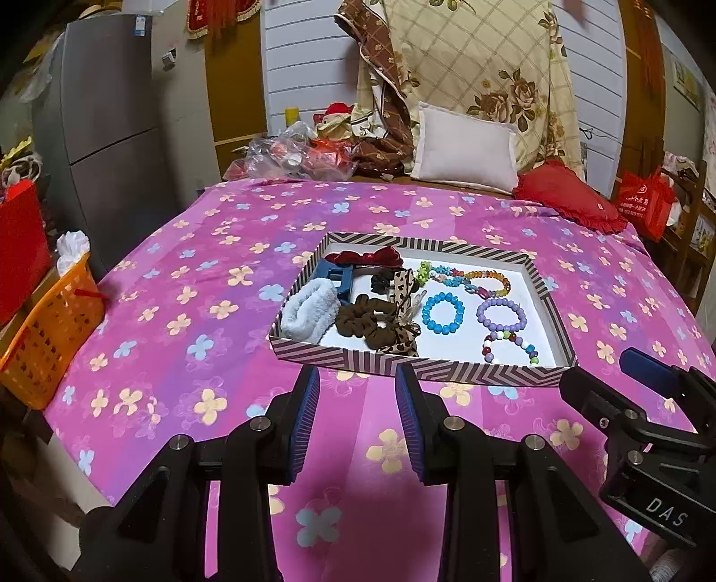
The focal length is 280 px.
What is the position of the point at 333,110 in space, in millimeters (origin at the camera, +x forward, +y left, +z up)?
(951, 106, 797)

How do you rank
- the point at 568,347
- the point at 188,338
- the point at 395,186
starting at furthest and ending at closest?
1. the point at 395,186
2. the point at 188,338
3. the point at 568,347

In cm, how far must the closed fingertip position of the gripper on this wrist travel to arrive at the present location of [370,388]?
13.8

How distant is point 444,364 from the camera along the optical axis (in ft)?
0.78

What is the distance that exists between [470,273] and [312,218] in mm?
347

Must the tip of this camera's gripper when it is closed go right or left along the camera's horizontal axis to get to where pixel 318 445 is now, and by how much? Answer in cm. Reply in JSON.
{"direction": "left", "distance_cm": 3.4}

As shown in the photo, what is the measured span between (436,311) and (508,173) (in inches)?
31.79

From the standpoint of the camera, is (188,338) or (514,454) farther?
(188,338)

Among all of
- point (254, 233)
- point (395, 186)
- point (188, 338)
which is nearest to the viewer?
point (188, 338)

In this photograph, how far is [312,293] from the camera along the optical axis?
29.8 cm

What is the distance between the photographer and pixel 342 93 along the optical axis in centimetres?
94.1

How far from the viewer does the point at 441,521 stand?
0.512 feet

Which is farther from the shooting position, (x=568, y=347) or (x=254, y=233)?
(x=254, y=233)

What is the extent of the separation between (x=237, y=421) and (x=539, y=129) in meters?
1.26

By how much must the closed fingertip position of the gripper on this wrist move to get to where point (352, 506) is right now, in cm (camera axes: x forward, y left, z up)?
(4.1, 0.4, -12.6)

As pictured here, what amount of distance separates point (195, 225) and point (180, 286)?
0.862ft

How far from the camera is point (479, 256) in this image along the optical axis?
39.8 centimetres

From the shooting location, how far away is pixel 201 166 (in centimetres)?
127.3

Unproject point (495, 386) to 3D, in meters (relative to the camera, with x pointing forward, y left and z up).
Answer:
(0.250, -0.142, -0.088)

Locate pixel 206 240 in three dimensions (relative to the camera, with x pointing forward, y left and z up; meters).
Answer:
(0.515, 0.323, 0.129)

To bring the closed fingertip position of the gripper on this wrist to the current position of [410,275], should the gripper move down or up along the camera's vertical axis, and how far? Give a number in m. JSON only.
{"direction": "up", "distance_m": 0.065}

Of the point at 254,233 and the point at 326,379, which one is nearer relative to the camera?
the point at 326,379

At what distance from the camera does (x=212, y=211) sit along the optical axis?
61.2cm

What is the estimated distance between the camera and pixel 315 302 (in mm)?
290

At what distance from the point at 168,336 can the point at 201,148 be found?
4.625 ft

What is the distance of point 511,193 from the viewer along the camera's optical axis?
32.01 inches

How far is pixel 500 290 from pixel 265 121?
1266mm
